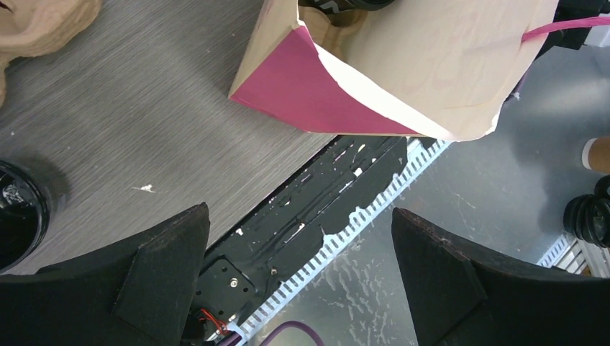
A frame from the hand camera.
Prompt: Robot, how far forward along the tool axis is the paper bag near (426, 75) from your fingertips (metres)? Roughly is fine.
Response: It's 0.10m.

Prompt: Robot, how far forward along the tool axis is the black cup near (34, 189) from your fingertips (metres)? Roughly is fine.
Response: It's 0.06m.

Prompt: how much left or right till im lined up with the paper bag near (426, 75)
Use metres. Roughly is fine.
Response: I'd say 0.08m right.

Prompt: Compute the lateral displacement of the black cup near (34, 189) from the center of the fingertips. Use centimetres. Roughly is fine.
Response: It's 21cm left.

